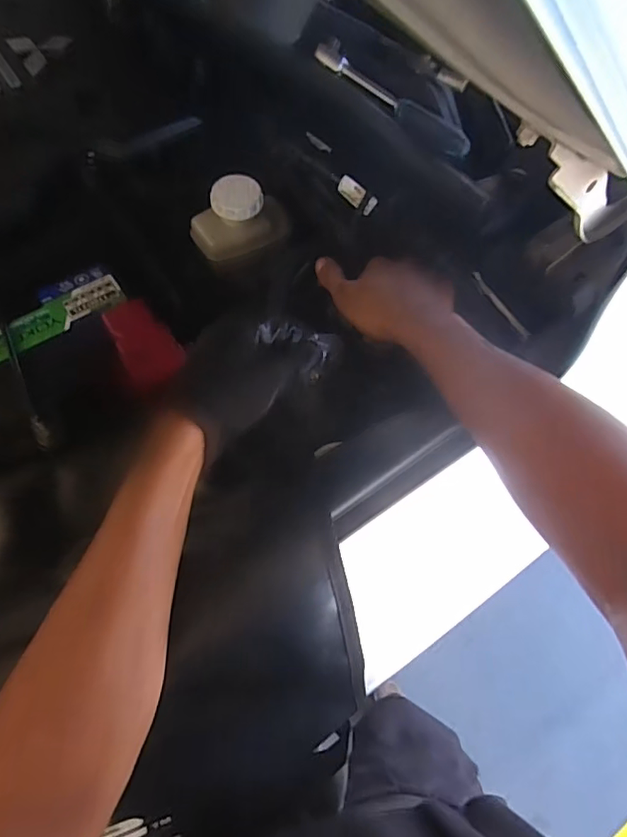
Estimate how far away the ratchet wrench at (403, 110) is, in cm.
53.1
